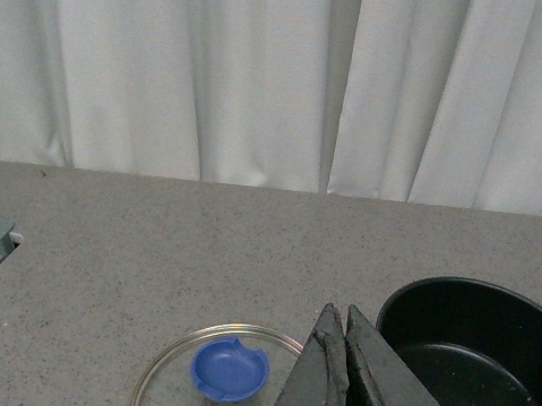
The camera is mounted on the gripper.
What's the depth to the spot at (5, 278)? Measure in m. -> 0.503
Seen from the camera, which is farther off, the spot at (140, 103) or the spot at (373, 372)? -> spot at (140, 103)
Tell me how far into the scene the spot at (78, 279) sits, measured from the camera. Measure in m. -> 0.507
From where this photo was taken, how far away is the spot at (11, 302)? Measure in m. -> 0.473
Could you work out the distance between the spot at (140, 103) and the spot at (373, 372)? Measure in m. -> 0.644
